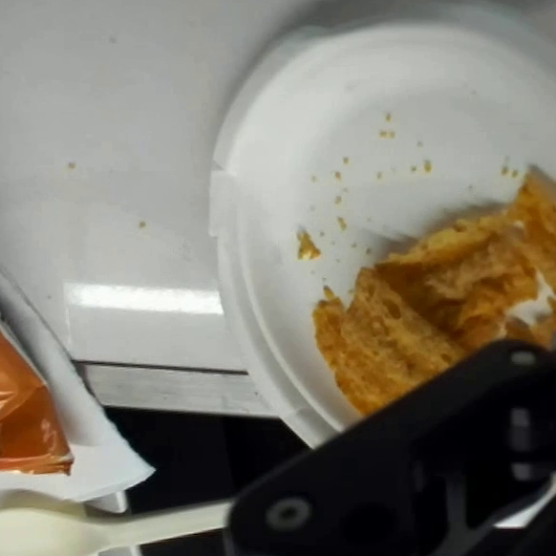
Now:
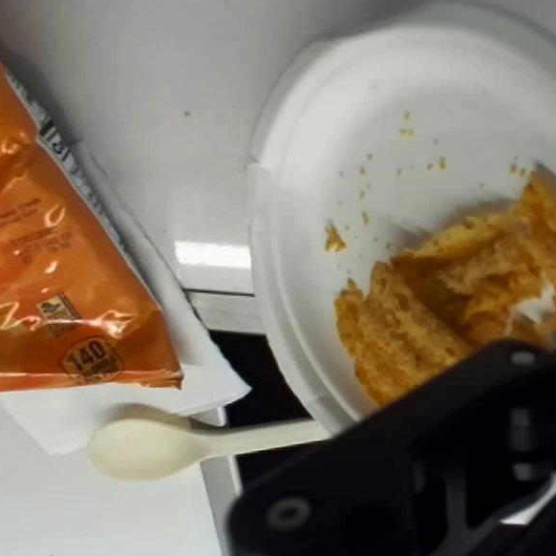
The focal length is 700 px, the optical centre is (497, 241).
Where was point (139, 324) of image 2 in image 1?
[20, 403]
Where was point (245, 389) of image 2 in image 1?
[148, 470]
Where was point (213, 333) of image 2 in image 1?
[108, 410]
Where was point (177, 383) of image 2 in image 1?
[65, 468]
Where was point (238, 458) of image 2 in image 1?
[142, 548]
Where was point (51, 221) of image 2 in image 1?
out of view
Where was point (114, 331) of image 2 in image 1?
out of view
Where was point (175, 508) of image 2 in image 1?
out of view
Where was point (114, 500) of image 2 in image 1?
out of view
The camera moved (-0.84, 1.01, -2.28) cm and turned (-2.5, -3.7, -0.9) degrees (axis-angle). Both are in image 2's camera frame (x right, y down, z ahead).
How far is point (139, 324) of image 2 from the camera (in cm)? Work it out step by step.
In image 1: (20, 403)
Lens distortion: small
Corrected for the turn = (20, 403) rotated by (2.5, 3.7, 0.9) degrees = (85, 359)
Disparity in x = 85 - 139 = -54 px
Pixels from centre = 85 - 497 = -412 px
Depth = (focal length * move right - pixels from centre * move ahead) / disparity = (700 * (-0.84) - (-412) * (-2.28)) / (-54) = (-588 - 939.36) / (-54) = -1527.36 / (-54) = 28.3 cm
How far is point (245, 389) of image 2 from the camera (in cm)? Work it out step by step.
In image 1: (148, 470)
Lens distortion: small
Corrected for the turn = (148, 470) rotated by (2.5, 3.7, 0.9) degrees = (204, 426)
Disparity in x = 204 - 245 = -41 px
Pixels from centre = 204 - 497 = -293 px
Depth = (focal length * move right - pixels from centre * move ahead) / disparity = (700 * (-0.84) - (-293) * (-2.28)) / (-41) = (-588 - 668.04) / (-41) = -1256.04 / (-41) = 30.6 cm
